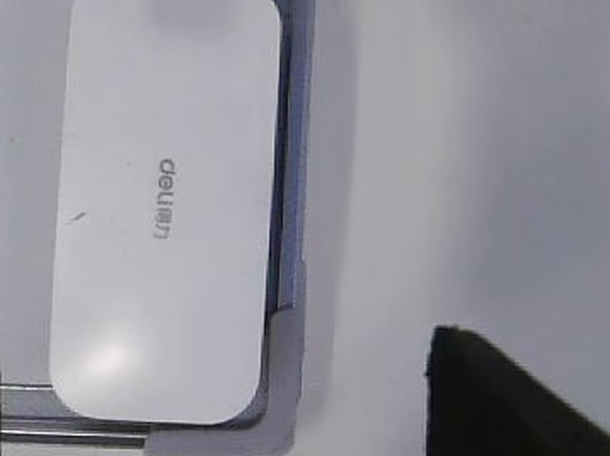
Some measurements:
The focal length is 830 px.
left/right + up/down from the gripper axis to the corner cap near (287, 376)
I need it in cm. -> 2.7 centimetres right and 8.7 centimetres down
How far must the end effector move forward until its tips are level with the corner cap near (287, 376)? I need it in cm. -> 12.1 centimetres
